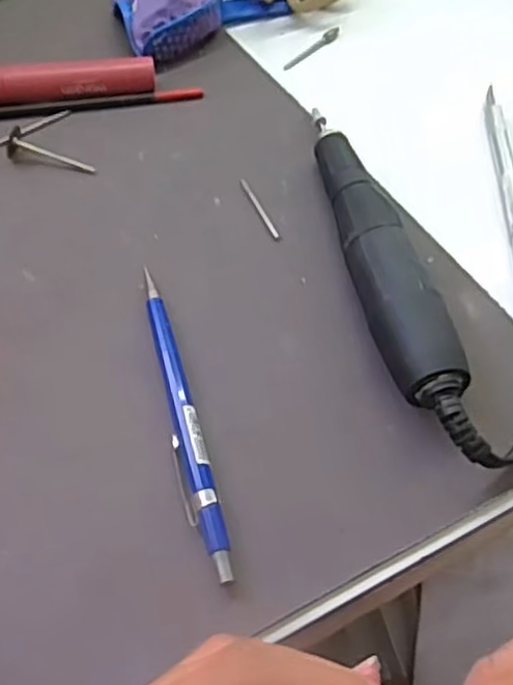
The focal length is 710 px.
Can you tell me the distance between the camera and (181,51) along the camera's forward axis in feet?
1.307

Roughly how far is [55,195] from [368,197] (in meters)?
0.144

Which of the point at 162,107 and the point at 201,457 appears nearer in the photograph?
the point at 201,457

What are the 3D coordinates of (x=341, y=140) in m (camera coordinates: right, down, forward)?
(0.037, -0.092, 0.347)

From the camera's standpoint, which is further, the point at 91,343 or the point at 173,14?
the point at 173,14

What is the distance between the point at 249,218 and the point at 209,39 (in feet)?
0.449

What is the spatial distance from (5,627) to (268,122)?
0.267 meters

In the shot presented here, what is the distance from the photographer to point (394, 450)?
0.893ft

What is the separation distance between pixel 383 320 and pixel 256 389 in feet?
0.182

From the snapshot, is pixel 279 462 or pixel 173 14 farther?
pixel 173 14

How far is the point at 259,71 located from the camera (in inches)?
15.68

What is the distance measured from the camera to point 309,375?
29.0cm

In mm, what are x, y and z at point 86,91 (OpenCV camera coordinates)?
(-89, -127, 370)

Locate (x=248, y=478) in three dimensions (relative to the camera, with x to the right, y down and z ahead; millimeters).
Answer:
(-4, 51, 262)

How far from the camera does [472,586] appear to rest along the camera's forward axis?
46.0cm

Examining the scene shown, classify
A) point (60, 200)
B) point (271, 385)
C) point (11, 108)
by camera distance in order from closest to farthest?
point (271, 385) < point (60, 200) < point (11, 108)

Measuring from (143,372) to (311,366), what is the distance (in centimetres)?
6.8

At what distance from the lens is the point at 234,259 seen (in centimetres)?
32.2

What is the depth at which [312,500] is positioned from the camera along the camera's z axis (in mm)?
259

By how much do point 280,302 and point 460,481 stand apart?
103 millimetres

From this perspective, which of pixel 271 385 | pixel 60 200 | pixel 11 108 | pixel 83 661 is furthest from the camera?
pixel 11 108

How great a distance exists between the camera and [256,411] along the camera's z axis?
0.280 meters

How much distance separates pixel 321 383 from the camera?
288mm
